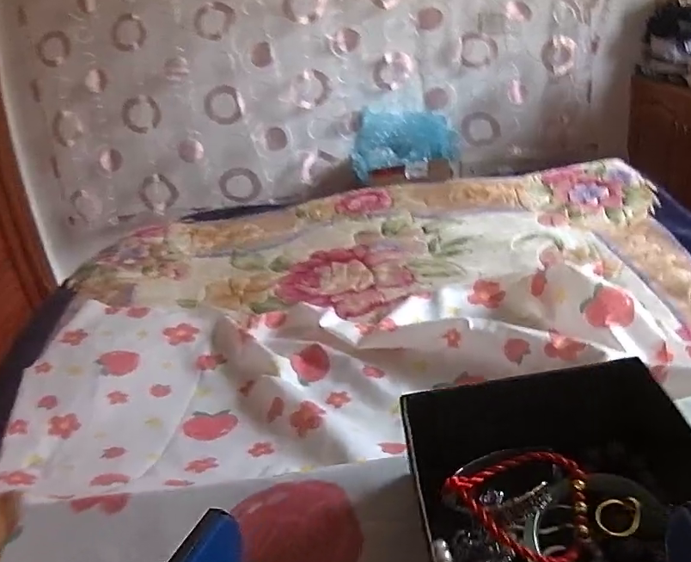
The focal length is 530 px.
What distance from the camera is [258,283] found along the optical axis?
1.079 meters

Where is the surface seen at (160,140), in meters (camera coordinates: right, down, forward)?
(-0.721, -0.545, 1.898)

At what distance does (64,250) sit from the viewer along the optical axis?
6.675ft

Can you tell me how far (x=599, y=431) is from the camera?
24.6 centimetres

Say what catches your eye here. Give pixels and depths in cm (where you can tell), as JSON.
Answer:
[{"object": "flowered bedspread", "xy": [371, 266], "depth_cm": 106.8}, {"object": "black open box", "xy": [688, 457], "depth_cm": 18.8}, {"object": "red cord bracelet", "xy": [508, 489]}, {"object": "gold ring", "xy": [620, 515]}]

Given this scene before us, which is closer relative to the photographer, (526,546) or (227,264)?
(526,546)

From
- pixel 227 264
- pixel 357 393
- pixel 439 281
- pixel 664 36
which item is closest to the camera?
pixel 357 393

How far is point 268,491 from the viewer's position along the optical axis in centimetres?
27.6

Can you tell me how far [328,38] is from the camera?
1794 mm

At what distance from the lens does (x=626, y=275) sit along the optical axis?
91.7cm

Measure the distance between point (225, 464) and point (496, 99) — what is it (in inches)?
68.66

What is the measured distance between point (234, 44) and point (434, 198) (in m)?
1.033

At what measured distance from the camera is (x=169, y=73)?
5.853ft

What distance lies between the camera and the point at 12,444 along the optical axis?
1.998ft

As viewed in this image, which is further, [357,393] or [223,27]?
[223,27]

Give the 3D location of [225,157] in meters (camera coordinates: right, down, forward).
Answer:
(-0.467, -0.475, 1.954)

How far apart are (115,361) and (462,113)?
1.584 metres

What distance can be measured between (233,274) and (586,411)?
964 mm
